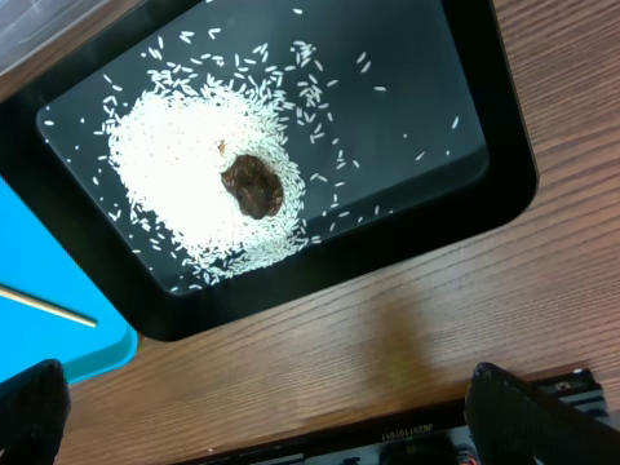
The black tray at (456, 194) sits 0.212 m from the gripper's fingertips.
